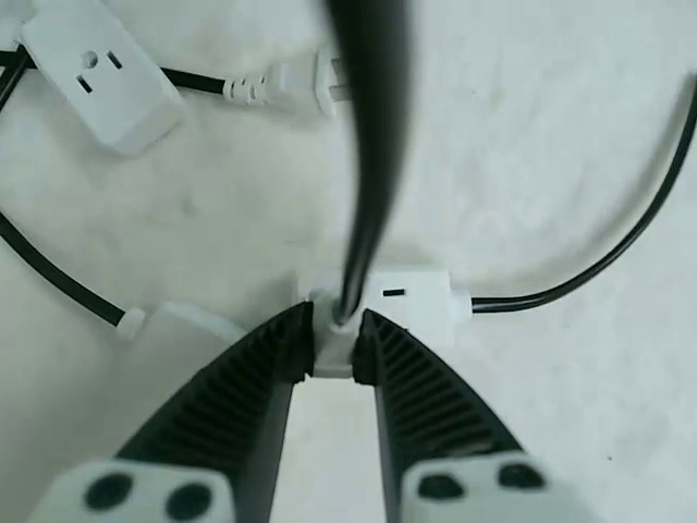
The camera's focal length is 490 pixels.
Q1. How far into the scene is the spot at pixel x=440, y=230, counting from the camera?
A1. Close to 17.2 cm.

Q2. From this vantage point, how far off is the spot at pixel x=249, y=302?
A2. Around 17.0 cm.

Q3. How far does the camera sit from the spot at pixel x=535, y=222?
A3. Somewhere near 17.2 cm.

